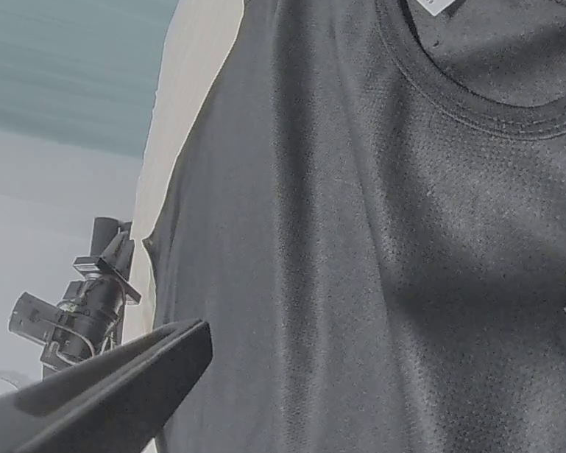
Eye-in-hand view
Question: Can you tell how far pixel x=96, y=180 is from the camera?
Options: 3.43 metres | 2.43 metres
Answer: 2.43 metres

Question: Which is closest to the camera between pixel x=208, y=278 and pixel x=196, y=49?
Options: pixel x=208, y=278 | pixel x=196, y=49
Answer: pixel x=208, y=278

Question: Could you estimate how far pixel x=69, y=10 is from the camera?
Options: 1.03 metres | 1.55 metres
Answer: 1.55 metres

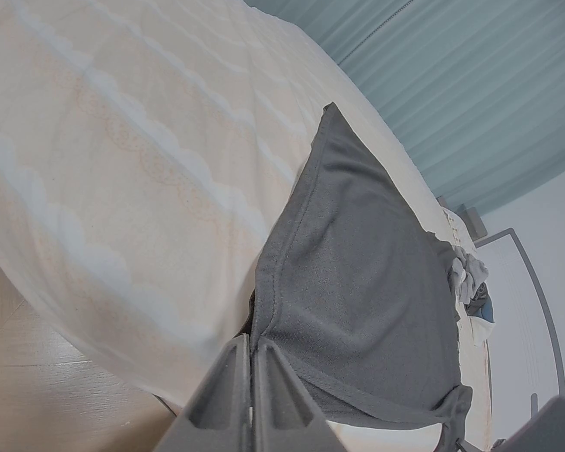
Question: Can you tell how far pixel x=399, y=309 is from the camera?
Options: 0.48 metres | 0.24 metres | 0.98 metres
Answer: 0.24 metres

Question: Which is closest to the camera between pixel x=117, y=398 and pixel x=58, y=153?
Options: pixel x=58, y=153 | pixel x=117, y=398
Answer: pixel x=58, y=153

Question: Could you estimate how far pixel x=378, y=105 is from the camera?
Options: 0.87 metres | 0.54 metres | 1.39 metres | 2.23 metres
Answer: 1.39 metres

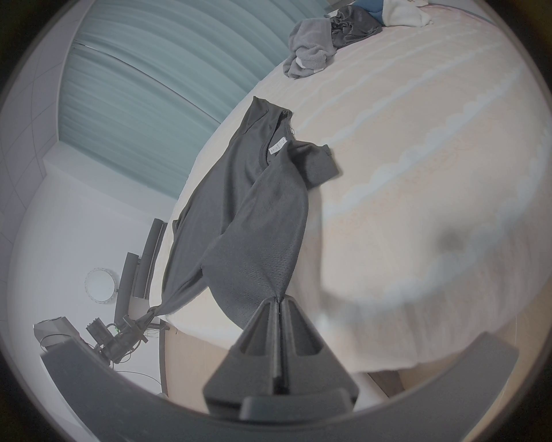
Question: Can you tell how far pixel x=241, y=315 is from the camera?
Options: 0.09 metres | 0.13 metres
Answer: 0.13 metres

Question: Which is closest to the camera between pixel x=172, y=130 and pixel x=327, y=112?
Options: pixel x=172, y=130 | pixel x=327, y=112
Answer: pixel x=327, y=112

Question: Could you estimate how far pixel x=180, y=345 is from the camera?
Options: 0.56 metres | 1.11 metres
Answer: 1.11 metres

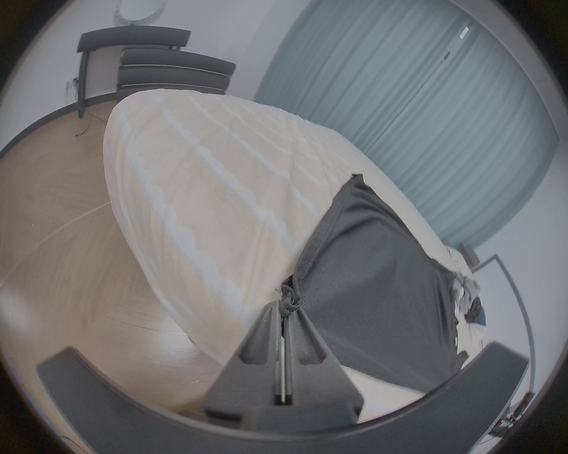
Question: Can you tell how far pixel x=195, y=293 is from the camera?
Options: 0.08 metres | 0.11 metres
Answer: 0.11 metres

Question: Which is closest to the camera between pixel x=238, y=203 and pixel x=359, y=208?
Options: pixel x=238, y=203 | pixel x=359, y=208
Answer: pixel x=238, y=203

Question: Could you estimate how far pixel x=210, y=333 is from the camera?
Options: 0.12 metres | 0.07 metres
Answer: 0.12 metres

